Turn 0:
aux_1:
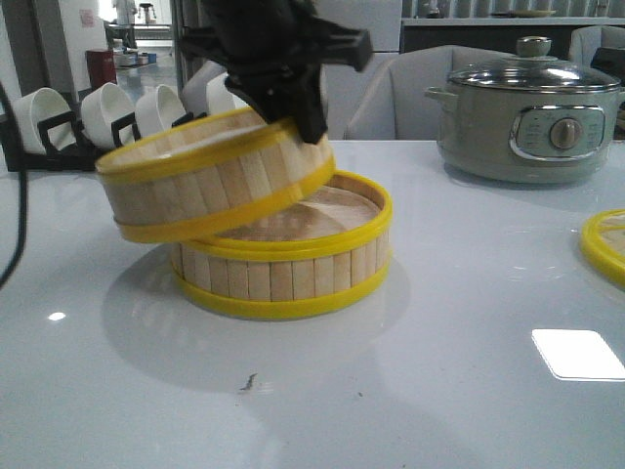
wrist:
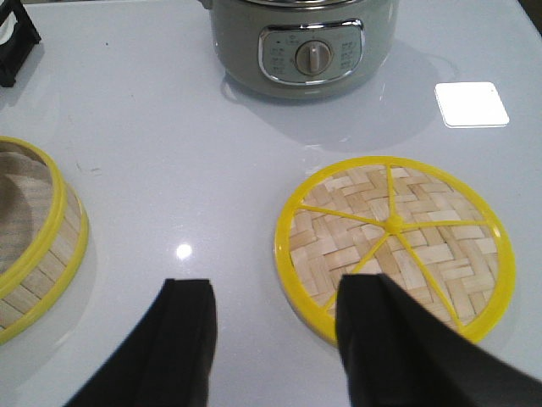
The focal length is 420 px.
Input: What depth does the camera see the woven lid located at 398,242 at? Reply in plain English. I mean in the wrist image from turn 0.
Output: 37.9 centimetres from the camera.
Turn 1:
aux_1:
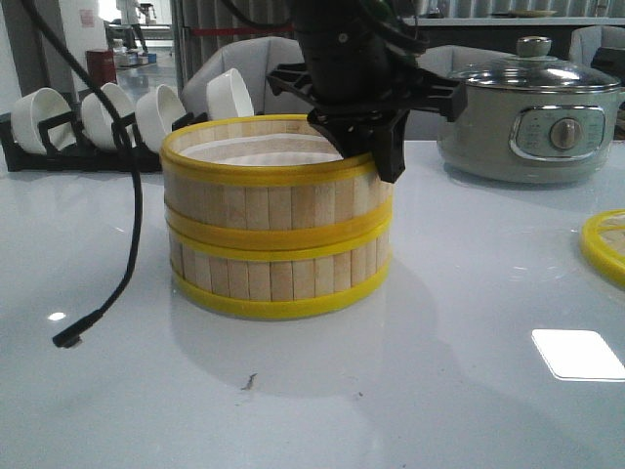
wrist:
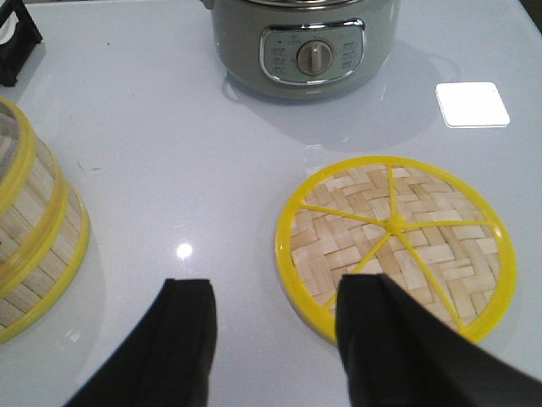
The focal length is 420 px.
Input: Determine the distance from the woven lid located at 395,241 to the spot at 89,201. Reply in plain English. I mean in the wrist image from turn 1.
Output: Looks like 33.3 centimetres.
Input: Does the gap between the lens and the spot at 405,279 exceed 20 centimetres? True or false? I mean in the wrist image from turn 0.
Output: True
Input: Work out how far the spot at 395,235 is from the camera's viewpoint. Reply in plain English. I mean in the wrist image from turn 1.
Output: It's about 38.2 centimetres away.
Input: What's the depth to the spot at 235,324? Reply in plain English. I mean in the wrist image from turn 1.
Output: It's roughly 38.1 centimetres from the lens.
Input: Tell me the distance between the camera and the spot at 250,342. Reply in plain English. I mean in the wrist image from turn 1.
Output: 37.0 centimetres from the camera.
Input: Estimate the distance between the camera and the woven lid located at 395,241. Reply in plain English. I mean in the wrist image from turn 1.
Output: It's about 37.9 centimetres away.
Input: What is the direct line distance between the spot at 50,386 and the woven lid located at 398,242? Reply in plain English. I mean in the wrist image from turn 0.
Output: About 32.6 centimetres, straight-line.
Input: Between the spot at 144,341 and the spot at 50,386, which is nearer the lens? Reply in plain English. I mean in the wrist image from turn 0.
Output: The spot at 144,341 is closer.
